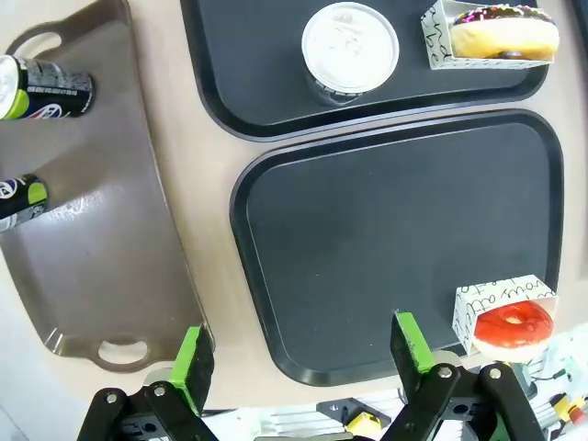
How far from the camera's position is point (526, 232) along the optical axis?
0.305 metres

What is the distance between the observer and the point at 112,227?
12.42 inches

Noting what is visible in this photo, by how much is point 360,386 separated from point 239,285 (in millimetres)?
201

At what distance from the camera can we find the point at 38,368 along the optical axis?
420 millimetres

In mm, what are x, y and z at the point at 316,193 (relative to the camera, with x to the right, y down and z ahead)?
(14, -40, 299)

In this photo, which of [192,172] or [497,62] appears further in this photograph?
[192,172]

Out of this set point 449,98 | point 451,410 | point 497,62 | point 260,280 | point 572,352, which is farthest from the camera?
point 572,352

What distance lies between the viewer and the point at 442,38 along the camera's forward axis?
20.7 centimetres

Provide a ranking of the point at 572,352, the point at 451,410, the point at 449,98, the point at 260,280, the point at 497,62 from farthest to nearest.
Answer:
the point at 572,352 > the point at 260,280 > the point at 449,98 > the point at 497,62 > the point at 451,410

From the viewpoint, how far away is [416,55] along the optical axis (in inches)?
9.89

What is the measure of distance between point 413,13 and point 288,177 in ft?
0.634

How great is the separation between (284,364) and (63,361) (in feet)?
1.176

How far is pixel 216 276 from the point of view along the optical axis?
0.333 m

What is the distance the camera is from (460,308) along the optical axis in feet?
1.048

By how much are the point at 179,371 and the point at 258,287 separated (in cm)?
22.4

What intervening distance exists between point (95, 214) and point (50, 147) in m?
0.097

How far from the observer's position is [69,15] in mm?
235

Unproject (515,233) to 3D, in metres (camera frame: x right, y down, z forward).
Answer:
(0.231, -0.004, 0.305)

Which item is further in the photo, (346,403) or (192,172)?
(346,403)

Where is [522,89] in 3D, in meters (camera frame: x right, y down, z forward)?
(0.216, -0.144, 0.251)

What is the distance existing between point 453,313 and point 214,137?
1.021 feet

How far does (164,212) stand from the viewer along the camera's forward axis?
309 millimetres

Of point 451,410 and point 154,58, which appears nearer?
point 451,410
